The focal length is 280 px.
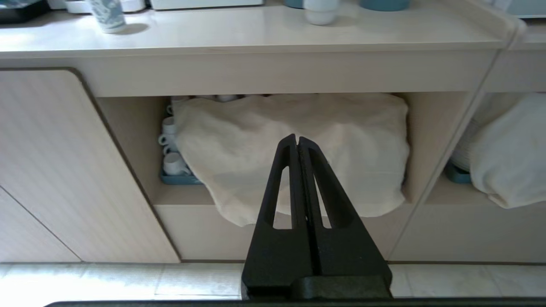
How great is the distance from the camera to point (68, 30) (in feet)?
1.986

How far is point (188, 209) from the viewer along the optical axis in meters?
0.870

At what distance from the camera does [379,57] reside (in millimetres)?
520

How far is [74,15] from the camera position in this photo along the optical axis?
685 millimetres

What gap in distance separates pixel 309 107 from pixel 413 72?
36.0cm

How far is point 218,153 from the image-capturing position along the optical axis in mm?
833

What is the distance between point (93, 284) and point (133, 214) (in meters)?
0.476

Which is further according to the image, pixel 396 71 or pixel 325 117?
pixel 325 117

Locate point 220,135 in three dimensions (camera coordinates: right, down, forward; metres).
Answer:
(-0.160, -0.060, 0.831)

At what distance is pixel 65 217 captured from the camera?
35.17 inches

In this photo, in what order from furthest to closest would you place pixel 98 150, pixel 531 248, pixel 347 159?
pixel 531 248, pixel 347 159, pixel 98 150

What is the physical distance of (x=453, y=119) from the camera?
63.3cm

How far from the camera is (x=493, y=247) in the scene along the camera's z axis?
99.7cm

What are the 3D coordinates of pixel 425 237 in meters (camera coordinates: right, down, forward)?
(0.528, 0.284, 0.960)

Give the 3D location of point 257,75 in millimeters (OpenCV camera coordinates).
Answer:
(-33, -160, 550)

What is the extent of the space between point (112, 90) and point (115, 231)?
1.873ft

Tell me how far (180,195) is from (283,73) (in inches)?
21.44

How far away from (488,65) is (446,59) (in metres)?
0.087

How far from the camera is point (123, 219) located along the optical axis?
35.09 inches

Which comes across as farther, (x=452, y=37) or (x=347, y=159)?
(x=347, y=159)

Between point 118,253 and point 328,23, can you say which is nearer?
point 328,23

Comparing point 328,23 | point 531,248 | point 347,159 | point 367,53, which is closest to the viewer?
point 367,53

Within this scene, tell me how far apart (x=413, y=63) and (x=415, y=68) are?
1.2 cm
